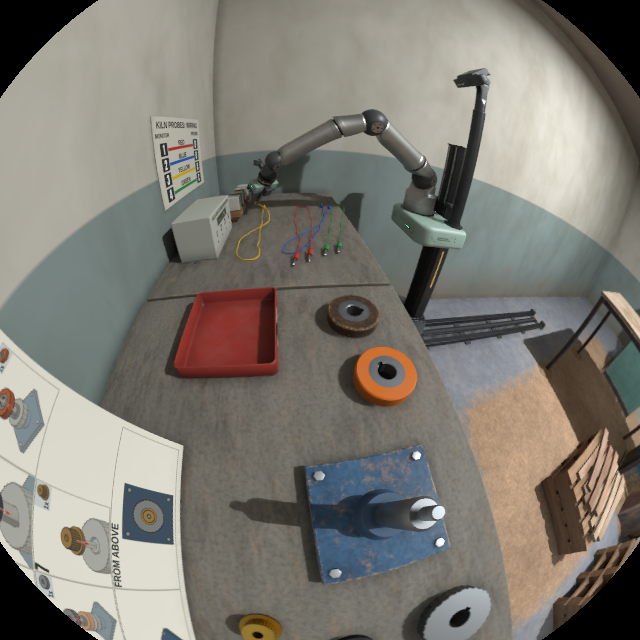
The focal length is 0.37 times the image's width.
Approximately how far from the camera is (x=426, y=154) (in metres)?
1.064

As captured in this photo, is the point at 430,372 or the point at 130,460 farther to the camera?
the point at 430,372

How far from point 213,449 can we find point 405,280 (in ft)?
5.776

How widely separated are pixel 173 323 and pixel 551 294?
13.428 feet

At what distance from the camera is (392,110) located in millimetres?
873

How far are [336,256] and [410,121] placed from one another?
1.084 m

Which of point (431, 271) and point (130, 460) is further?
point (431, 271)

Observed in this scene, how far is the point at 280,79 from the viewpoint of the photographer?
71.0 centimetres

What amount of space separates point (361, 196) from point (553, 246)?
7.947 feet

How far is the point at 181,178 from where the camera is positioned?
61.5 cm

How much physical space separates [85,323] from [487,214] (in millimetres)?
2193

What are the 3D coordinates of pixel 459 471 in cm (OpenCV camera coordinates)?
(19.9, 21.6, 24.5)

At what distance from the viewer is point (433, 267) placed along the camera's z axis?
43.22 inches

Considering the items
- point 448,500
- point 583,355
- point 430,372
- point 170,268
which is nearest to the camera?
point 448,500

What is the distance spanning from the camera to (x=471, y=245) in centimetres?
156.3

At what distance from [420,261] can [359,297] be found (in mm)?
899

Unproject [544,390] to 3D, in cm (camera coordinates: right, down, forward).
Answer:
(180.6, 56.7, 121.0)

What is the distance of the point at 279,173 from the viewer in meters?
1.092

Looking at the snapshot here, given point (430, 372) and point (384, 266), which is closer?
point (430, 372)

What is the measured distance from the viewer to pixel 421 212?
2.889 feet

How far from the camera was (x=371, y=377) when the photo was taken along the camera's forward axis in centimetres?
33.5

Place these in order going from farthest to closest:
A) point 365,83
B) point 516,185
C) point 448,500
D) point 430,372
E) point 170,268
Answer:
point 516,185 > point 365,83 > point 170,268 > point 430,372 > point 448,500

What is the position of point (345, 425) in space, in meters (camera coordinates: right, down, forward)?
(0.036, 0.148, 0.305)
